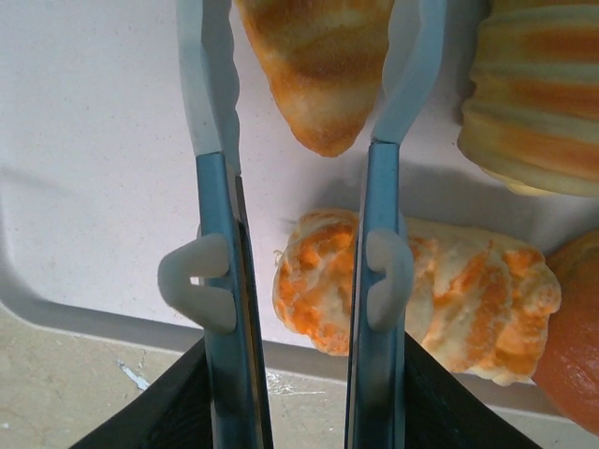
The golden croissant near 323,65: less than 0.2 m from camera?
yes

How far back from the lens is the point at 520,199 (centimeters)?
16.4 cm.

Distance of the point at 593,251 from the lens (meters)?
Depth: 0.149 m.

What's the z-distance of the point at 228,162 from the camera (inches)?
The depth is 3.4 in.

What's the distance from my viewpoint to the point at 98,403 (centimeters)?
22.9 cm.

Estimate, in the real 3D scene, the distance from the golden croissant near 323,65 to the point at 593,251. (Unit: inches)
~5.2 in

